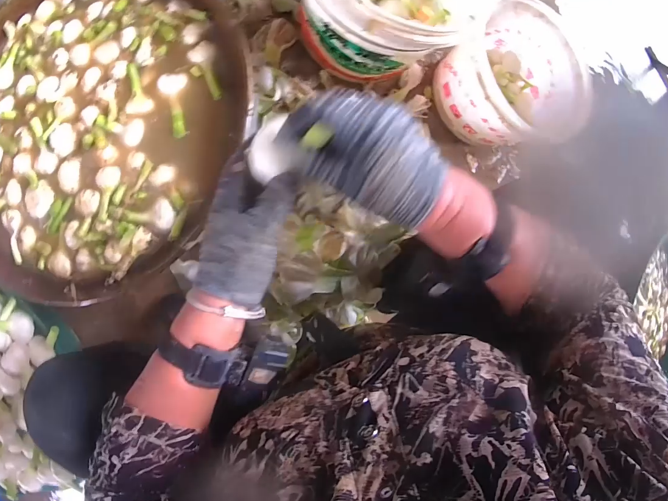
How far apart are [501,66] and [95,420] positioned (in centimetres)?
85.4

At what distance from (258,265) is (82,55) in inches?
20.76

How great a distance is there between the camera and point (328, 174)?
0.27m

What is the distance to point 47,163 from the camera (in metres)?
0.47

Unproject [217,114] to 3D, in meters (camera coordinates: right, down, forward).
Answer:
(-0.170, -0.205, 0.515)

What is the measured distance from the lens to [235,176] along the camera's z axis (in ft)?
1.01

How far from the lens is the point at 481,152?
77.3 cm

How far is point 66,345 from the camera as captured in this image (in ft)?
2.12

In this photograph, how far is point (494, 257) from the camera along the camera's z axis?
0.932 feet

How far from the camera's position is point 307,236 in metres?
0.57

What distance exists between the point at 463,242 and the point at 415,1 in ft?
1.73

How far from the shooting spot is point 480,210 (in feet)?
0.91

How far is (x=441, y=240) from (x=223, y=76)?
1.361 ft

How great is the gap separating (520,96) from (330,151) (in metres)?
0.62

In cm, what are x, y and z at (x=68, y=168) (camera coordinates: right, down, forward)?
(-42.2, -12.8, 48.1)

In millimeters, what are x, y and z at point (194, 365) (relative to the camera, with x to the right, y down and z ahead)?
(-106, 93, 273)

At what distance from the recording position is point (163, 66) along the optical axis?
49.6 centimetres
